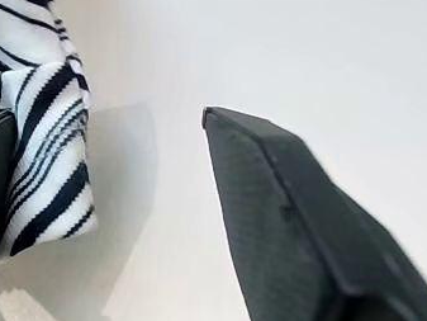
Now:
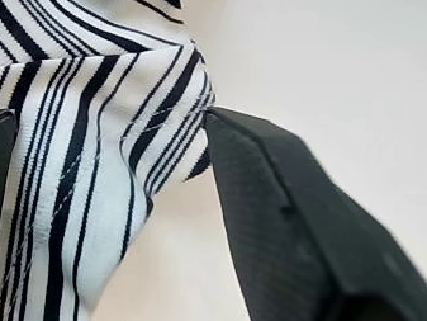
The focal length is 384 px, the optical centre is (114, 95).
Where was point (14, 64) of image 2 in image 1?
moved
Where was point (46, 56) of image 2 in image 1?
moved
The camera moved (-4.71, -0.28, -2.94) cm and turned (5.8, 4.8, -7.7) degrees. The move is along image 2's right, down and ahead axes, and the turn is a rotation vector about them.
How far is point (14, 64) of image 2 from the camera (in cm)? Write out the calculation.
Match in image 1: it moved, so can't triangulate
Estimated depth ≈ 10.7 cm
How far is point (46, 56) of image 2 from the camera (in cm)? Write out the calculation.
Match in image 1: it moved, so can't triangulate
Estimated depth ≈ 11.1 cm
